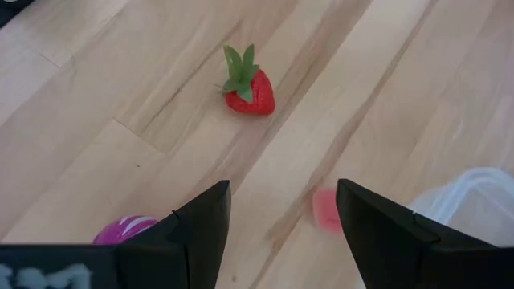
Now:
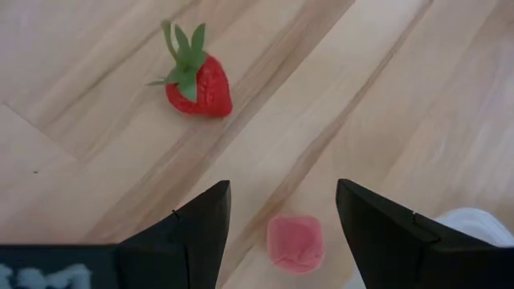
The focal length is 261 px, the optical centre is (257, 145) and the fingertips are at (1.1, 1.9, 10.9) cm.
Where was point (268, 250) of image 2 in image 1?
[315, 217]
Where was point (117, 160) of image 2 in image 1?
[193, 153]
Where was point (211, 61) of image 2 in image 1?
[260, 72]
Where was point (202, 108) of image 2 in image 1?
[254, 108]
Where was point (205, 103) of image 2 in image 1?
[257, 103]
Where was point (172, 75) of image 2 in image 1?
[228, 85]
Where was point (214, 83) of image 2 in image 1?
[262, 88]
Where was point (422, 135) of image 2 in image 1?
[441, 115]
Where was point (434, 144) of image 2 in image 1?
[454, 122]
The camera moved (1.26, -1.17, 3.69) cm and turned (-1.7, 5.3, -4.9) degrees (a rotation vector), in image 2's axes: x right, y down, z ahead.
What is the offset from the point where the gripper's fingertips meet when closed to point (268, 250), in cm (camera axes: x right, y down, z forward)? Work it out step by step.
Same point in image 1: (315, 217)
Lens distortion: small
Without the rotation = (315, 217) rotated by (1.7, -5.3, 4.9) degrees = (284, 211)
Disparity in y = 211 − 250 = -39 px
Pixels from centre = 211 − 145 = 66 px
Depth = (focal length × move down − pixels from centre × move ahead) / disparity = (261 × (-1.17) − 66 × 3.69) / (-39) = (-305.37 − 243.54) / (-39) = -548.91 / (-39) = 14.1 cm
Right of the camera = (x − centre x) × depth / focal length = (268 − 257) × 14.1 / 261 = 0.6 cm
Down from the camera = (y − centre y) × depth / focal length = (250 − 145) × 14.1 / 261 = 5.7 cm
From the fingertips = (right, down, depth) − fingertips = (0.6, 5.7, 14.1) − (1.1, 1.9, 10.9) = (-0.5, 3.8, 3.2) cm
Would closing now pinch that exact spot? no
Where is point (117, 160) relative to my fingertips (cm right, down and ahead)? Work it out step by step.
Same point in image 1: (193, 153)
Lens distortion: small
Without the rotation = (193, 153) rotated by (1.7, -5.3, 4.9) degrees = (167, 139)
Disparity in x = 167 − 117 = 50 px
Pixels from centre = 167 − 257 = -90 px
Depth = (focal length × move right − pixels from centre × move ahead) / disparity = (261 × 1.26 − (-90) × 3.69) / 50 = (328.86 − (-332.1)) / 50 = 660.96 / 50 = 13.2 cm
Right of the camera = (x − centre x) × depth / focal length = (117 − 257) × 13.2 / 261 = -7.1 cm
Down from the camera = (y − centre y) × depth / focal length = (160 − 145) × 13.2 / 261 = 0.8 cm
From the fingertips = (right, down, depth) − fingertips = (-7.1, 0.8, 13.2) − (1.1, 1.9, 10.9) = (-8.2, -1.1, 2.3) cm
Would closing now pinch that exact spot? no
